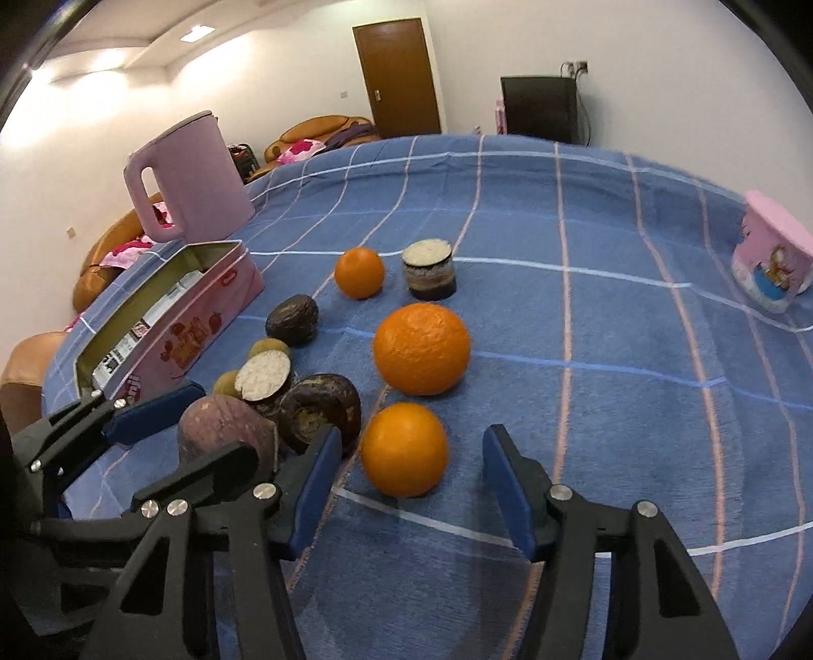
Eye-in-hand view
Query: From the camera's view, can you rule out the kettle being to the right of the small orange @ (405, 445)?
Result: Yes.
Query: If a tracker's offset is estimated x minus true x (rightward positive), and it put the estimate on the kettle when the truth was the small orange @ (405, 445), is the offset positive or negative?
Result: Negative.
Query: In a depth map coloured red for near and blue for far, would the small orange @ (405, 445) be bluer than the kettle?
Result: No.
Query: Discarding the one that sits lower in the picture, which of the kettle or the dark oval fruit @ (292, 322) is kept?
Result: The kettle.
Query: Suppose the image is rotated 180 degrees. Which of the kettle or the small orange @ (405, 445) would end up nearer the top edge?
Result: The small orange.
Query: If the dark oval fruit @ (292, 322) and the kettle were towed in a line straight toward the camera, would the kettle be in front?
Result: No.
